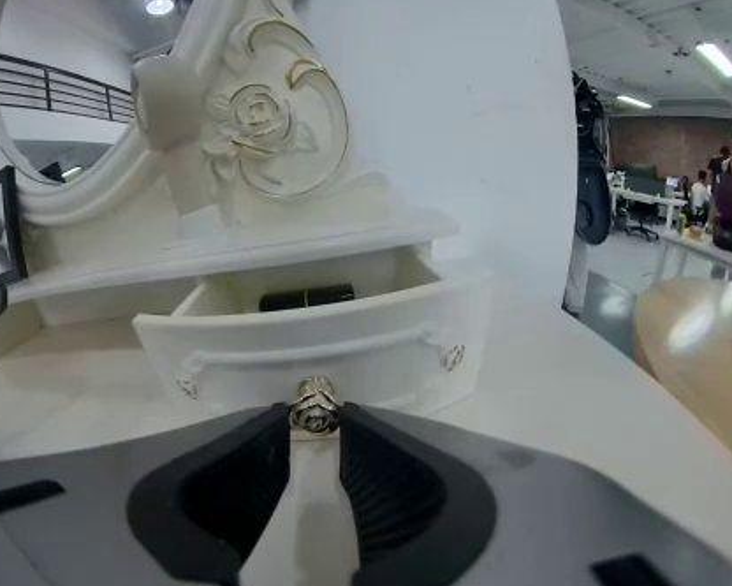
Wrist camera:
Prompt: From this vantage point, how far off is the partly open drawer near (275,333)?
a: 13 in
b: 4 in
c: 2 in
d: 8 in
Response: b

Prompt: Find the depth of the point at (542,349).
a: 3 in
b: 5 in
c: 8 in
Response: c

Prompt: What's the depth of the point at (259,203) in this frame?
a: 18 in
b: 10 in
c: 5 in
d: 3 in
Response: b

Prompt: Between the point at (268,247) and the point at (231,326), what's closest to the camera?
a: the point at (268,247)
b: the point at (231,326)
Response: b

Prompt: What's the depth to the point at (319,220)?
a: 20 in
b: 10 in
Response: b

